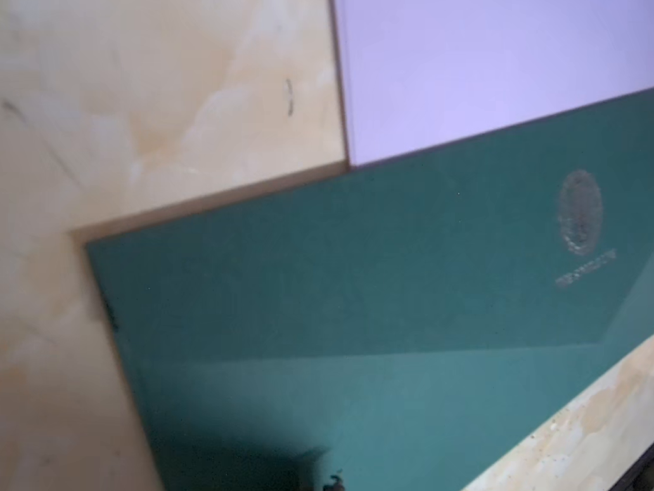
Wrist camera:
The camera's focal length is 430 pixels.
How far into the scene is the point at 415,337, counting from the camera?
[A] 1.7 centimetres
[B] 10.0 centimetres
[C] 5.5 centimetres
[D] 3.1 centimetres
B
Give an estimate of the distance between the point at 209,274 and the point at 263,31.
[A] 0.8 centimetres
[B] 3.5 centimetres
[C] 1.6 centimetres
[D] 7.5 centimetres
B
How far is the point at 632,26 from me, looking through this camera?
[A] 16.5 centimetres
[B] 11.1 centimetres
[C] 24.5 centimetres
B
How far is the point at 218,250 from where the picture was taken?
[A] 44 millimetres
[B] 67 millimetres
B
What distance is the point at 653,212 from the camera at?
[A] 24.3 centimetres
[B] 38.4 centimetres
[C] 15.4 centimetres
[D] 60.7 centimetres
C
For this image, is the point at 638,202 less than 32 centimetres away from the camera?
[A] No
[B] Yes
B
